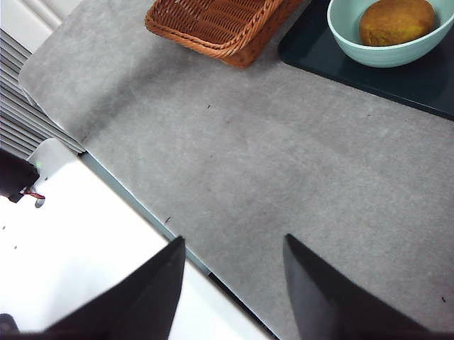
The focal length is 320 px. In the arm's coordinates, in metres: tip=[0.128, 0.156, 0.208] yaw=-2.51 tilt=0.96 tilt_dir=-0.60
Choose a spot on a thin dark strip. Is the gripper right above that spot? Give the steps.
Thin dark strip: pixel (135, 205)
Spot straight below the gripper: (326, 304)
Gap right in the picture: about -0.219 m
Gap up in the picture: about 0.124 m
Picture right, in the arm's axes = (cos(yaw), sin(yaw)) = (cos(-2.51), sin(-2.51)) = (-0.807, -0.590)
Picture up, in the arm's axes = (-sin(yaw), cos(yaw)) = (0.590, -0.807)
Move = gap right * picture right + gap up * picture up = -0.219 * (-0.807, -0.590) + 0.124 * (0.590, -0.807) = (0.250, 0.029) m
Goal = tip + move = (0.128, 0.156) + (0.250, 0.029) = (0.378, 0.185) m
Length of the move = sqrt(0.250^2 + 0.029^2) = 0.252 m
Lined up (within 0.02 m)? 0.252 >= 0.02, so no
